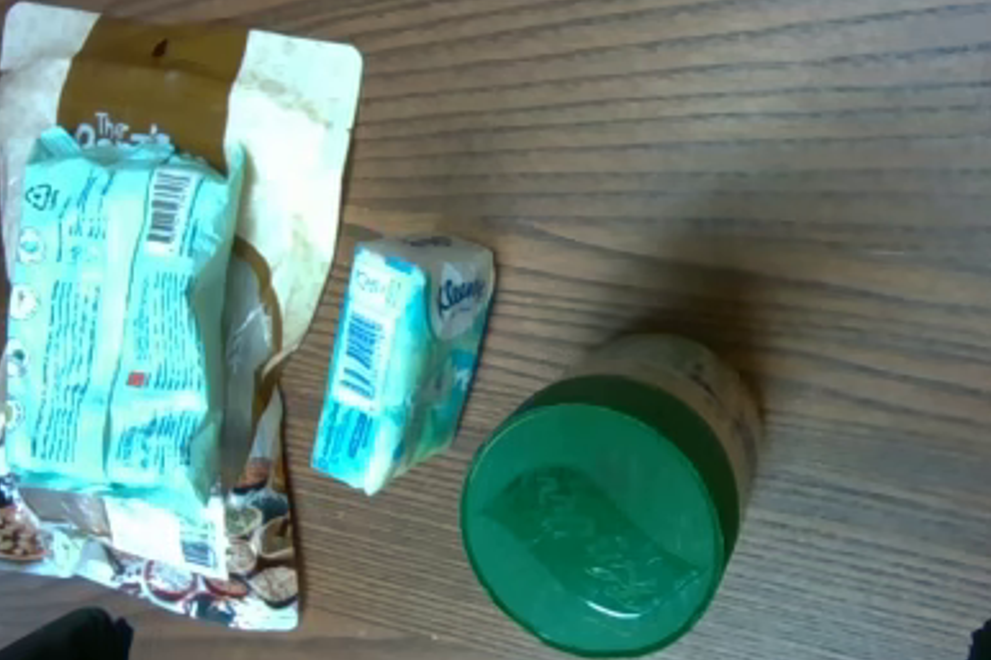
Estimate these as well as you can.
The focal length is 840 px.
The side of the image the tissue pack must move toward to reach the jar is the right.
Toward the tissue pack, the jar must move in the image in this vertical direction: up.
